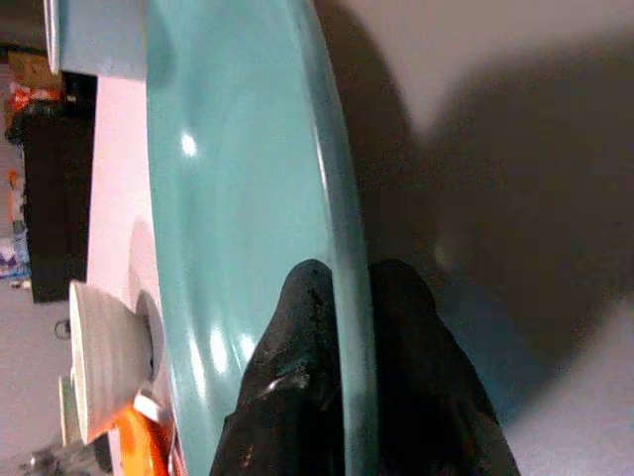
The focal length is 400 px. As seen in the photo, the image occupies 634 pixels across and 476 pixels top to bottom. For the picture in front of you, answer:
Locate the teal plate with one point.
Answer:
[248,198]

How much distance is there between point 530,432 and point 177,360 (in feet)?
0.565

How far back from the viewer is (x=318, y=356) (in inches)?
2.46

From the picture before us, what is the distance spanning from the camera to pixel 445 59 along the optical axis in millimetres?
95

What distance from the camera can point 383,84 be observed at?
109mm

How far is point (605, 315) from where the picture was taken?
0.075 meters

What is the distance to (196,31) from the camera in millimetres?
151

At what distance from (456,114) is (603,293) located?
4.8 cm

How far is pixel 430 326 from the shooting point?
68 mm

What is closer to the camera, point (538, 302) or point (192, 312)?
point (538, 302)

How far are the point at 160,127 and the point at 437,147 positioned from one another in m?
0.145

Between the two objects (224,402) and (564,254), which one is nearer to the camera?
(564,254)

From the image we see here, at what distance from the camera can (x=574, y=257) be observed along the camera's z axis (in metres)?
0.078

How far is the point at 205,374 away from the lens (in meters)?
0.202

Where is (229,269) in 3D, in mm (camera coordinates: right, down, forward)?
(-42, 17, 190)

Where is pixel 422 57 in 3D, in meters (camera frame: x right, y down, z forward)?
(0.026, -0.044, 0.099)
